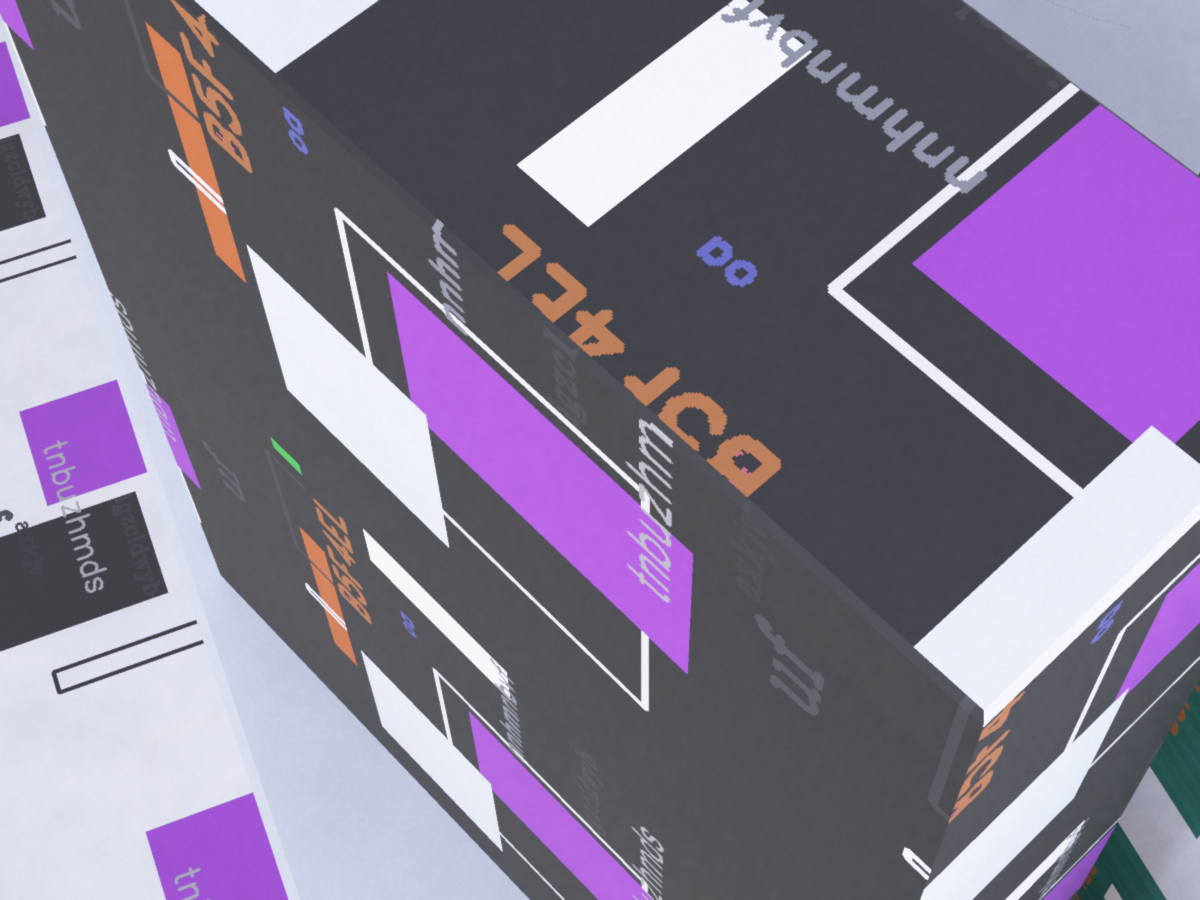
Tell me the distance from the camera to pixel x=580, y=193. Answer: 8.0 in
Pixel x=235, y=577 to pixel x=1192, y=160, how far? Answer: 8.7 in
Roughly how far is pixel x=619, y=763 from pixel x=471, y=533 in the actual scene? Answer: 1.5 in
Now determine: pixel x=1192, y=160 or pixel x=619, y=763, which is farther from the camera? Answer: pixel x=1192, y=160
what depth is pixel x=471, y=533 at Answer: 10.2 in
What's the depth to pixel x=796, y=443? Answer: 7.5 in
What is the direct line distance between pixel x=362, y=780 and pixel x=580, y=193? Answer: 8.5 in
